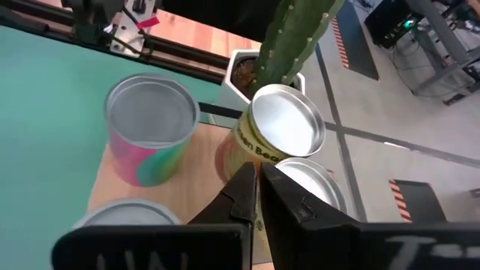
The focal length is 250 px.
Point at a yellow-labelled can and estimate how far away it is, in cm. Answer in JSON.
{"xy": [274, 139], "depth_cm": 18.1}
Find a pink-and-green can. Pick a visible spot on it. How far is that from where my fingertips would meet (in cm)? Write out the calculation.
Where the fingertips would meet: at (261, 175), depth ≈ 10.9 cm
Pink-and-green can: at (151, 135), depth ≈ 16.6 cm
Ahead = object depth - fingertip depth = 16.6 - 10.9 = 5.7 cm
Right of the fingertips ≈ -7.0 cm
Down from the fingertips ≈ -1.7 cm
Straight-line distance = √(ahead² + right² + down²) = √(5.7² + (-7.0)² + (-1.7)²) = 9.2 cm
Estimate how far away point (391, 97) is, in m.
2.52
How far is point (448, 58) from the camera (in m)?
2.77
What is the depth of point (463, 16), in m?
2.98
